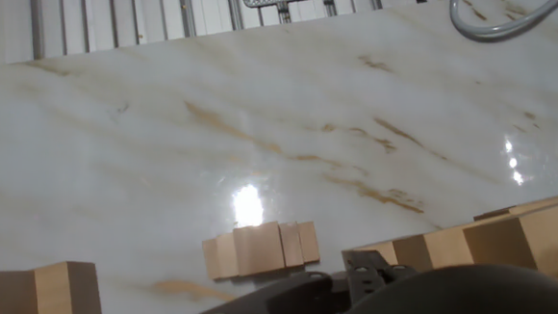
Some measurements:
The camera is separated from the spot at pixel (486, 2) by 42 centimetres.
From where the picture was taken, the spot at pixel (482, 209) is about 37 centimetres away.
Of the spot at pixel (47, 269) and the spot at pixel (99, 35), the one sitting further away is the spot at pixel (99, 35).
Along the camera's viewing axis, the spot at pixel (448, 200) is 38 centimetres out.
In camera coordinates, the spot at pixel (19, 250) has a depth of 36 centimetres.
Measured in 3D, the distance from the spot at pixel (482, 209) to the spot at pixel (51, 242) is 36 centimetres.
